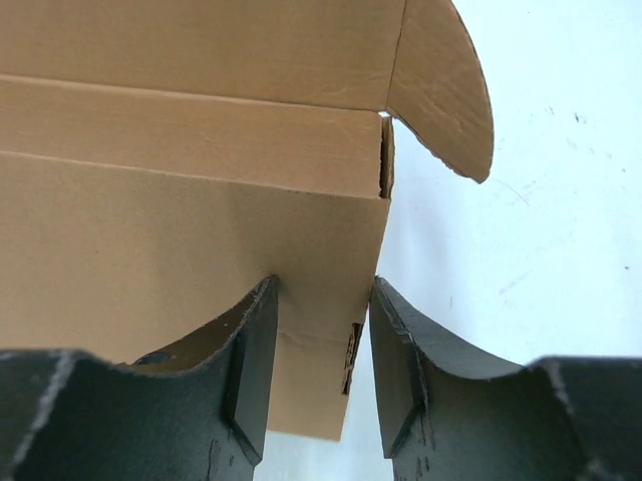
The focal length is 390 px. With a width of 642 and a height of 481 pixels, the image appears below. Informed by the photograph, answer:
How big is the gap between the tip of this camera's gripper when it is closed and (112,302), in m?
0.091

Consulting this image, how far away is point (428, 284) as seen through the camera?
29.7 centimetres

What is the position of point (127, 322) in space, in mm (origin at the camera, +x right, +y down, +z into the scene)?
(-88, 35, 173)

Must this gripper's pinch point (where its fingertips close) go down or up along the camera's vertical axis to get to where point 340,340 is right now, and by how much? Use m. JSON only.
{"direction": "down", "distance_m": 0.023}

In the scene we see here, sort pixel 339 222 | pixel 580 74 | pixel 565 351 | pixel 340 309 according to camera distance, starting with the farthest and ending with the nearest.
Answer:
pixel 580 74 → pixel 565 351 → pixel 340 309 → pixel 339 222

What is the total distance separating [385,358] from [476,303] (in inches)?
8.15

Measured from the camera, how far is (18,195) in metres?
0.137

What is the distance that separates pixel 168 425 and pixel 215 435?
0.063ft

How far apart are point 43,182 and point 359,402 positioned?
22.3 centimetres

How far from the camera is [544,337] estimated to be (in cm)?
27.6

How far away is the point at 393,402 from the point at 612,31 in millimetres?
464

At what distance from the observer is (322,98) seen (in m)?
0.152

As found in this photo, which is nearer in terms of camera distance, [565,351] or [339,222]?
[339,222]

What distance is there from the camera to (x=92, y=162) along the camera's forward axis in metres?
0.127

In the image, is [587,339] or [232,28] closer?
[232,28]

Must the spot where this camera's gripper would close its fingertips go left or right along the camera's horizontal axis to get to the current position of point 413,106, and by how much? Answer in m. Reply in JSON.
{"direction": "right", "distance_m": 0.033}

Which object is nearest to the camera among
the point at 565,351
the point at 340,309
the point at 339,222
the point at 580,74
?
the point at 339,222

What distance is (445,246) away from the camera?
30.7 cm

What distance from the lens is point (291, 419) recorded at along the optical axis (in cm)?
22.2

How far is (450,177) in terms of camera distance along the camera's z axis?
1.086 ft

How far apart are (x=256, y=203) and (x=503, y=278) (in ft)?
0.760

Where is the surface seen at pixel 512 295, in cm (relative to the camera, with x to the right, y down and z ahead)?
(13.8, 3.8, 28.9)

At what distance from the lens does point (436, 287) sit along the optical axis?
0.295m

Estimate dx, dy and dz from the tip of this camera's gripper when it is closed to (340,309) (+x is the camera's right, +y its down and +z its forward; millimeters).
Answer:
(7, 8, 1)

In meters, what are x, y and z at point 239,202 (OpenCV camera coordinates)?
(-0.028, -0.013, 0.128)

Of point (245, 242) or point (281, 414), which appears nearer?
point (245, 242)
